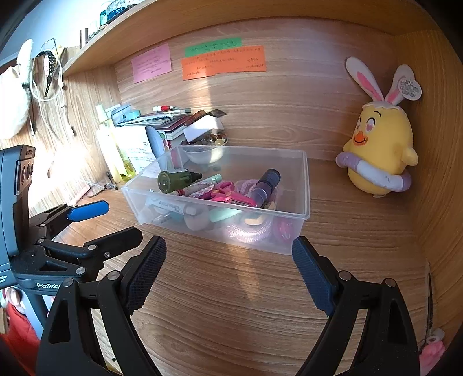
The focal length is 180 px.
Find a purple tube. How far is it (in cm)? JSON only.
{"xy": [267, 183], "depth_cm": 23.8}
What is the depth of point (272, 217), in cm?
17.6
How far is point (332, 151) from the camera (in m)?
0.372
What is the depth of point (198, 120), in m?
0.370
